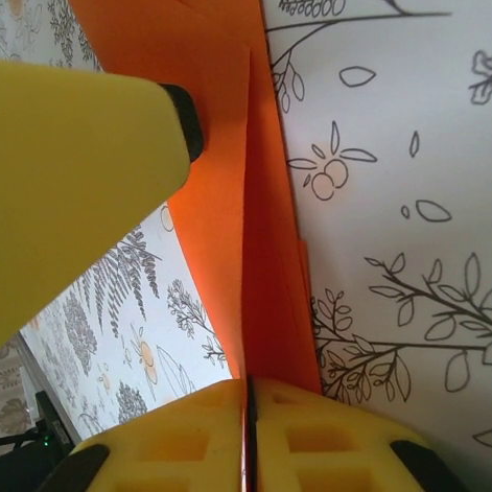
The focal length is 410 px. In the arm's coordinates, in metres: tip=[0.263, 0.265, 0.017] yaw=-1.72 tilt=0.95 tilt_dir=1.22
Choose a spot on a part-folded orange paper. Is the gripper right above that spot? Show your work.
Part-folded orange paper: pixel (194, 40)
Where the gripper would land: (272, 384)
Error right in the image ≈ -0.019 m
Error up in the image ≈ 0.077 m
Image right, in the arm's axes = (cos(yaw), sin(yaw)) = (cos(-1.72), sin(-1.72)) = (-0.149, -0.989)
Image up, in the arm's axes = (-sin(yaw), cos(yaw)) = (0.989, -0.149)
Move = error right × image right + error up × image up = -0.019 × (-0.149, -0.989) + 0.077 × (0.989, -0.149) = (0.079, 0.007) m
Target = tip + move = (0.263, 0.265) + (0.079, 0.007) = (0.342, 0.272) m
Distance to move = √(0.079² + 0.007²) = 0.079 m
Lined up (within 0.02 m)? 0.079 ≥ 0.02, so no
